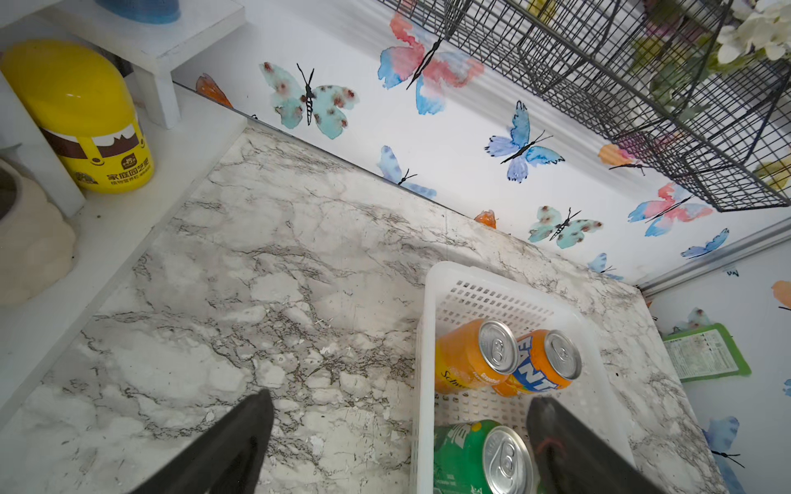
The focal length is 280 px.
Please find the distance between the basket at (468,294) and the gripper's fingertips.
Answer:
about 28.4 cm
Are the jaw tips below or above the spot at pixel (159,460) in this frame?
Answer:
above
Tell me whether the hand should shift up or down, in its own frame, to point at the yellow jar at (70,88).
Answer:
up
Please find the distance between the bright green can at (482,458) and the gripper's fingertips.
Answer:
about 18.3 cm
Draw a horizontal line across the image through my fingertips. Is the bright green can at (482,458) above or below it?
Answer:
below
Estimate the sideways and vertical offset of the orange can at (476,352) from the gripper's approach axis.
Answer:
7.7 cm to the right; 12.2 cm down
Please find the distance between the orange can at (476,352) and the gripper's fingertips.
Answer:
about 20.3 cm
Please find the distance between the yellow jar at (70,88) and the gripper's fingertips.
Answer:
about 34.9 cm
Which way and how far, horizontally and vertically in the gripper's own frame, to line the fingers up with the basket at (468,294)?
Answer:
9.1 cm to the right; 12.3 cm down
